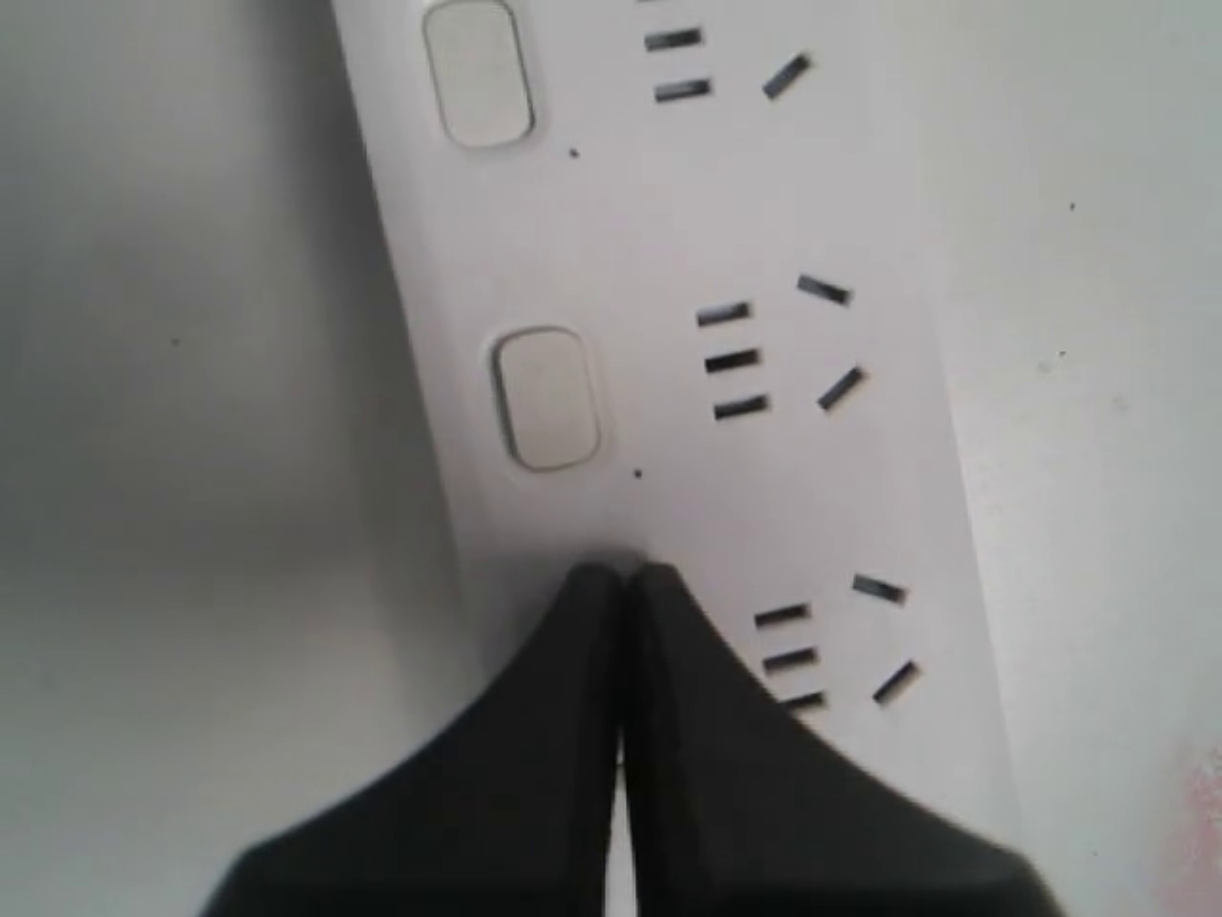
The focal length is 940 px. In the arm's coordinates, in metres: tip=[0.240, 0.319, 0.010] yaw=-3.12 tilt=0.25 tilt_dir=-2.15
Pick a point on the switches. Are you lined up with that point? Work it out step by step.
Switches: at (545, 400)
Going straight down, the gripper lands at: (598, 623)
Offset right in the image ≈ -0.010 m
Offset up in the image ≈ 0.036 m
Image right, in the arm's axes = (cos(yaw), sin(yaw)) = (cos(-3.12), sin(-3.12)) = (-1.000, -0.022)
Image up, in the arm's axes = (-sin(yaw), cos(yaw)) = (0.022, -1.000)
Move = offset right * image right + offset up * image up = -0.010 * (-1.000, -0.022) + 0.036 * (0.022, -1.000) = (0.011, -0.036) m
New position = tip + move = (0.240, 0.319) + (0.011, -0.036) = (0.251, 0.283) m
Length of the move = sqrt(0.011^2 + (-0.036)^2) = 0.038 m
Lined up (within 0.02 m)? 0.038 >= 0.02, so no
